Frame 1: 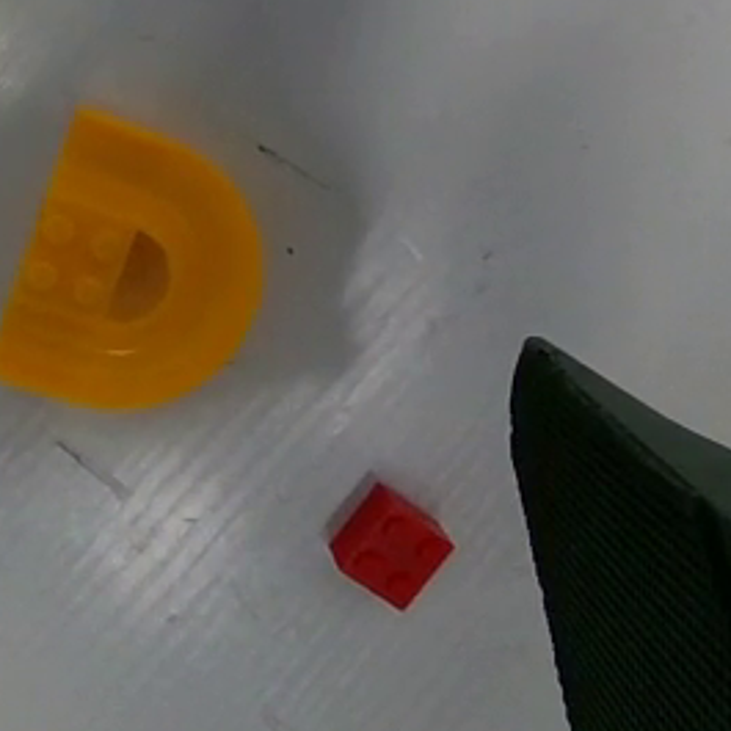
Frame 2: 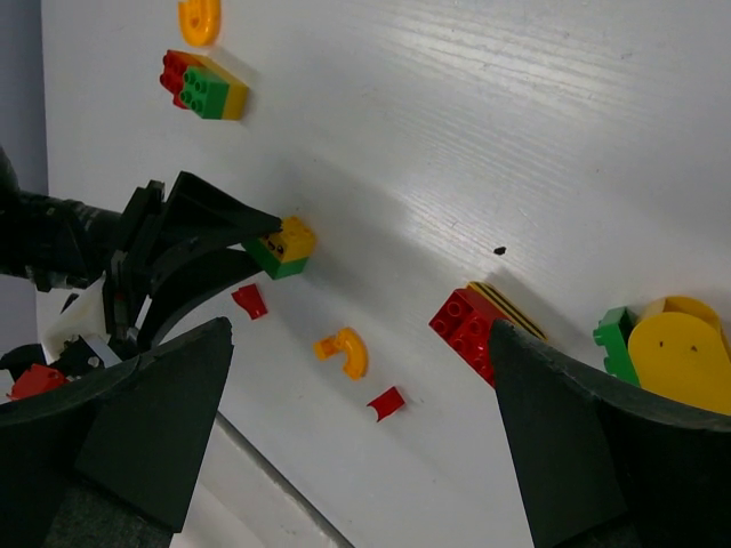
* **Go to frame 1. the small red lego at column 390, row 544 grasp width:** 0.02m
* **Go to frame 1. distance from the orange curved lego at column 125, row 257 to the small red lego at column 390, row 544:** 0.07m
